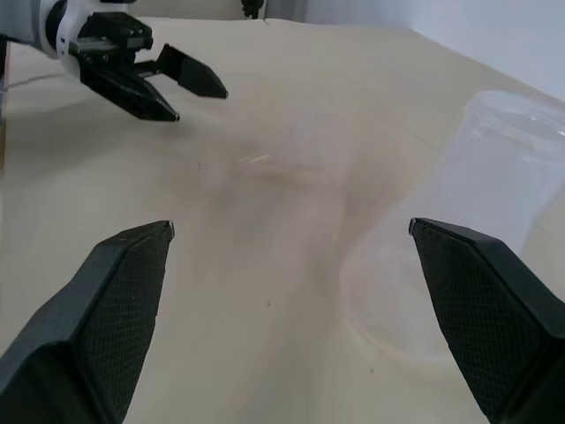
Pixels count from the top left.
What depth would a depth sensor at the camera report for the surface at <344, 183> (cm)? 30.1 cm.
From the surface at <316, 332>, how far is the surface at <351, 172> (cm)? 16.6 cm.
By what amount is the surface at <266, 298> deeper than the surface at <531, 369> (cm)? 14.4 cm.
